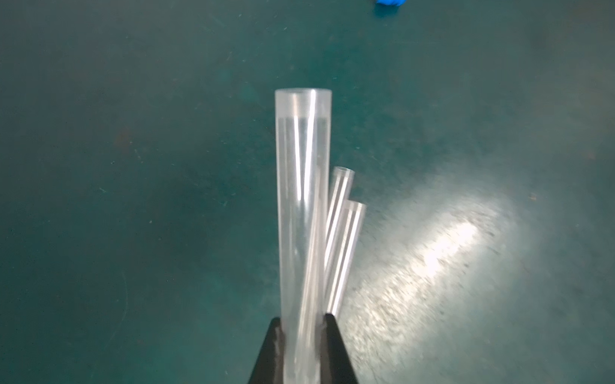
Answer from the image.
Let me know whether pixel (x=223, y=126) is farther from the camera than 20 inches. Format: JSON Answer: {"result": false}
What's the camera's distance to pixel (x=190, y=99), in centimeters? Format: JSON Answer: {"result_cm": 20.7}
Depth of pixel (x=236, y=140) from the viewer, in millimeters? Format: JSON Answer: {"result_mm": 207}
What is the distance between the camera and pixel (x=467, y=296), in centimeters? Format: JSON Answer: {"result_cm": 20.9}
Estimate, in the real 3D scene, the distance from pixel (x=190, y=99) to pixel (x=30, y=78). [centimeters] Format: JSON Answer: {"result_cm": 13.6}
